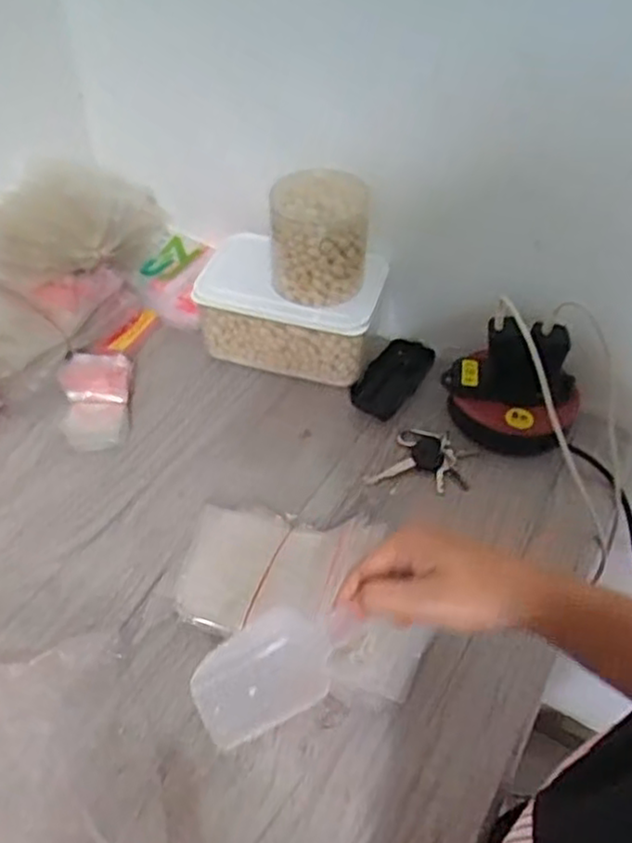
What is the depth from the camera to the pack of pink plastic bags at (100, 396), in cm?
70.2
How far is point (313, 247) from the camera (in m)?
0.644
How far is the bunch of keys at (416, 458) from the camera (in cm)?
67.0
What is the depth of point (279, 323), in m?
0.701
